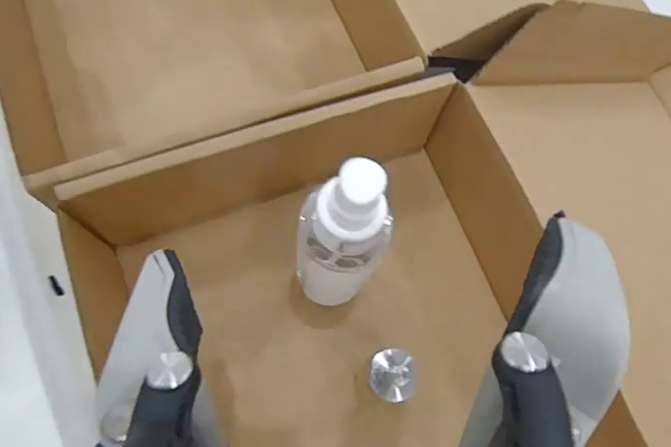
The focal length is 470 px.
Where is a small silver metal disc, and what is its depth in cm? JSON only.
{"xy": [395, 374], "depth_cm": 26.7}
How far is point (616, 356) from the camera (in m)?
0.09
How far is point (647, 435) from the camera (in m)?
0.22
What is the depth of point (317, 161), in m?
0.28
